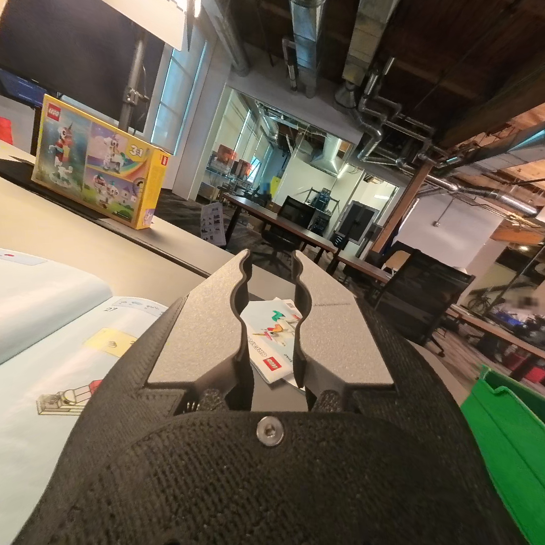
### For this image, determine the depth of the open instruction book at (58, 324). Report lengths in inches. Tell me briefly.
The camera sees the open instruction book at (58, 324) at a depth of 6.8 in.

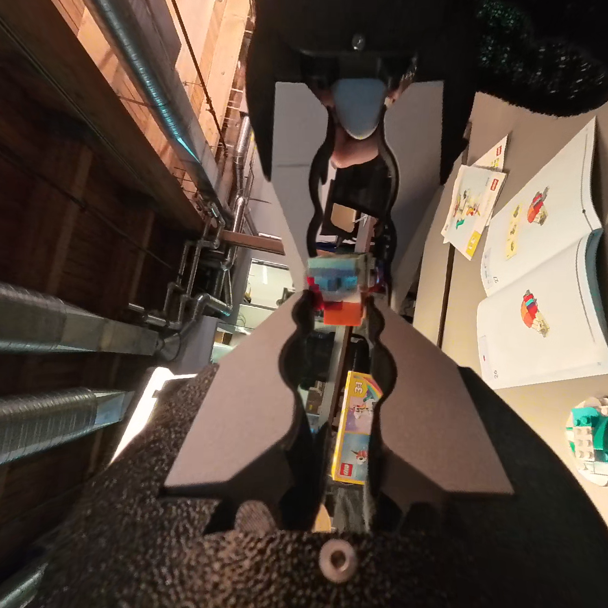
### For this image, determine the depth of the open instruction booklet at (544, 259). Report lengths in inches. Tell me briefly.
The camera sees the open instruction booklet at (544, 259) at a depth of 12.7 in.

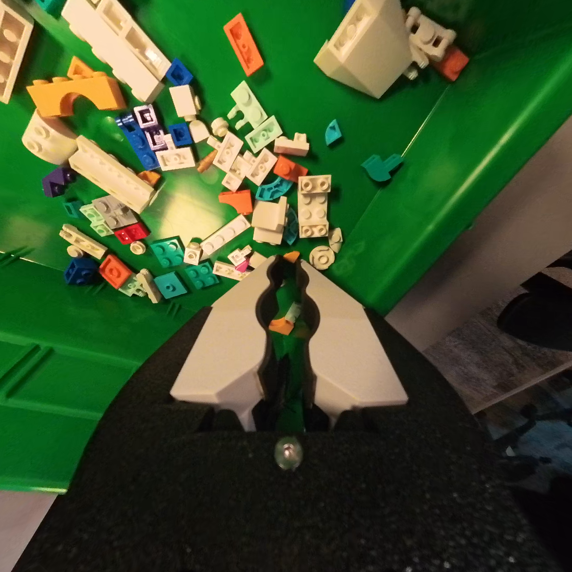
### For this image, determine the depth of the long white brick at (117, 46). Report lengths in inches. Tell me briefly.
The camera sees the long white brick at (117, 46) at a depth of 3.5 in.

